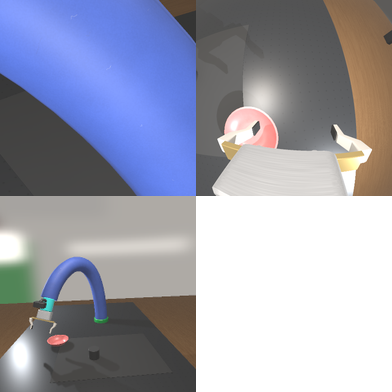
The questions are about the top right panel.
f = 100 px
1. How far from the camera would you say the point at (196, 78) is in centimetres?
Around 17 centimetres
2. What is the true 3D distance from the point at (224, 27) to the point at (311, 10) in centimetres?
Around 26 centimetres
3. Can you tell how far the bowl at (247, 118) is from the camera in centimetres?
Around 17 centimetres
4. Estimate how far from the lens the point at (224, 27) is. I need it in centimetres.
Around 20 centimetres
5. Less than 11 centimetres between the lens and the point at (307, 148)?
No
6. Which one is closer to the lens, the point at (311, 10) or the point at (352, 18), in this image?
The point at (311, 10)
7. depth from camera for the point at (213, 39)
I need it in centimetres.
Around 19 centimetres
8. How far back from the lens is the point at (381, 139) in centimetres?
Around 118 centimetres
